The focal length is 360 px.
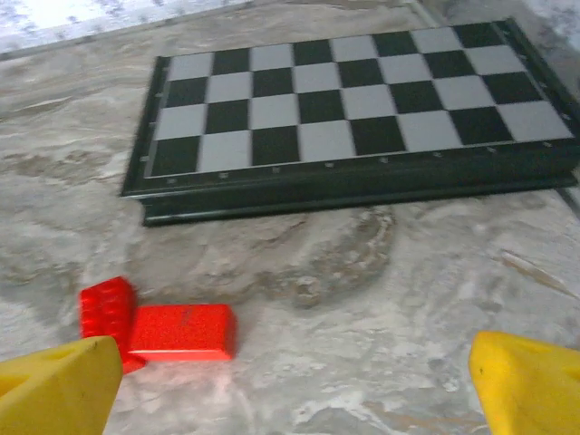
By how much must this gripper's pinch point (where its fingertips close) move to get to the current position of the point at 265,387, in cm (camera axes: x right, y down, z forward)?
(-1.7, 7.2, 12.9)

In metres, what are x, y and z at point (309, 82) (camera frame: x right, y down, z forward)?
(0.016, -0.122, 0.316)

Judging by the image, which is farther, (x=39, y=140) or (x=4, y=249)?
(x=39, y=140)

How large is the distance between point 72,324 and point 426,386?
247mm

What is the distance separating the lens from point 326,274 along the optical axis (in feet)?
0.854

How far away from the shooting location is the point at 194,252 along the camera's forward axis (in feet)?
0.918

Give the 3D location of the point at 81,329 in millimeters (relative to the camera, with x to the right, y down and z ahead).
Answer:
(-152, 81, 253)

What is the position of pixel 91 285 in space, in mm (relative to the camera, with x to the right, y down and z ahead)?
(-155, 53, 271)

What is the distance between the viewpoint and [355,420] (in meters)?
0.209

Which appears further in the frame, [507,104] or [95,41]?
[95,41]

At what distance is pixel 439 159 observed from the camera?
258 millimetres

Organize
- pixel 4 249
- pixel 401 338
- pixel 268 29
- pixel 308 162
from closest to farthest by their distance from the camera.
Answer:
pixel 401 338, pixel 308 162, pixel 4 249, pixel 268 29

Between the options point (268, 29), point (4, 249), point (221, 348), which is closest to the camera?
point (221, 348)

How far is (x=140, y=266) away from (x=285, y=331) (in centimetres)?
12.6

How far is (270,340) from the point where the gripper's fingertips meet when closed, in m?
0.153

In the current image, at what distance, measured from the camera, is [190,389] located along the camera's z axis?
226 mm

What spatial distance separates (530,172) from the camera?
27.2 cm

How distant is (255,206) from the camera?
283 mm

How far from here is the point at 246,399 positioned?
22.0cm

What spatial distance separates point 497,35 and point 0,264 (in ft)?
1.592

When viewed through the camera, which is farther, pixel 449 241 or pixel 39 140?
pixel 39 140

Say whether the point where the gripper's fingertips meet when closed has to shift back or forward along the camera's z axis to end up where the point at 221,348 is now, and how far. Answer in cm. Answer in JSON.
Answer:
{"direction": "forward", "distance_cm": 11.6}

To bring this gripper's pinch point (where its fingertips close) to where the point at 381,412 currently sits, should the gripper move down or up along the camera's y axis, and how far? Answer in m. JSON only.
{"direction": "down", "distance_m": 0.081}

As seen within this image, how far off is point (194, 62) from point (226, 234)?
184 mm

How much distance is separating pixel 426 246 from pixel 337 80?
0.538 feet

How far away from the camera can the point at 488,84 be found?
296 mm
